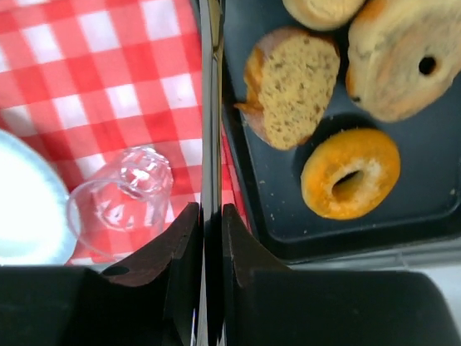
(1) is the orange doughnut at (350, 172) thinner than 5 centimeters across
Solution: No.
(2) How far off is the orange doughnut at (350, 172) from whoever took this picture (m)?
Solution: 0.307
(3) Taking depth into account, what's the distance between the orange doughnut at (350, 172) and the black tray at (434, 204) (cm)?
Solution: 12.3
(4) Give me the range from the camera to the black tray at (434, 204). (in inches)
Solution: 13.9
